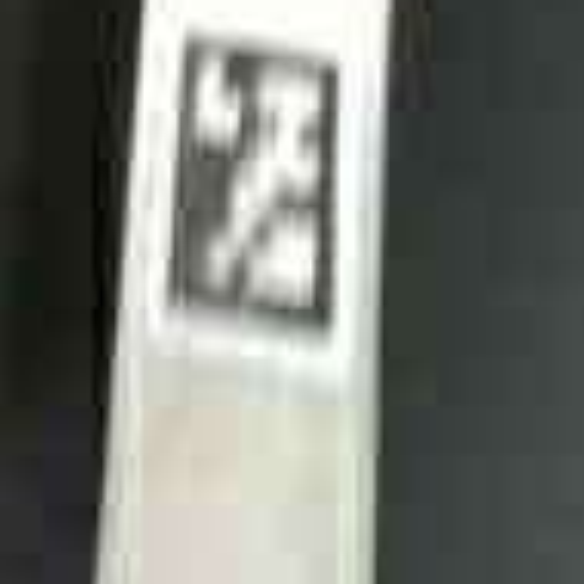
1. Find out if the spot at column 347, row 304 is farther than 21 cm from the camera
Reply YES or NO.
NO
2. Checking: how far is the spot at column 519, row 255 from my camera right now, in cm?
It's 15.1 cm away.
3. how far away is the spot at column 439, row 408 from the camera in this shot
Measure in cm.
I'd estimate 14.5 cm.
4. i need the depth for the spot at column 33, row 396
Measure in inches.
Approximately 5.3 in.
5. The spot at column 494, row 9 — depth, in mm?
Depth: 156 mm.
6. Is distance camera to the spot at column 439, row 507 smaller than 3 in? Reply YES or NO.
NO
